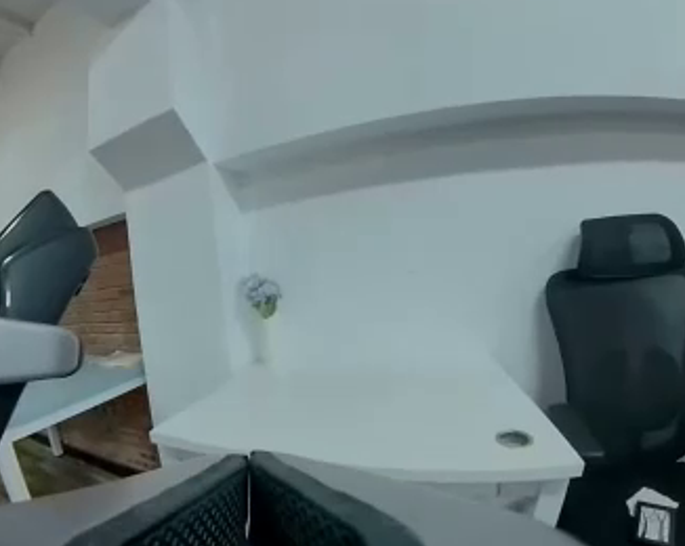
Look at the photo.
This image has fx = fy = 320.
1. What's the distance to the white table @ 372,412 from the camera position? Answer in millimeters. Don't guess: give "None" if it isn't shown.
around 676 millimetres
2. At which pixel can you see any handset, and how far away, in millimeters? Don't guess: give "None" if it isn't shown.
None
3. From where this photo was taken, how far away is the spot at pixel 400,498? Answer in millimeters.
around 77 millimetres
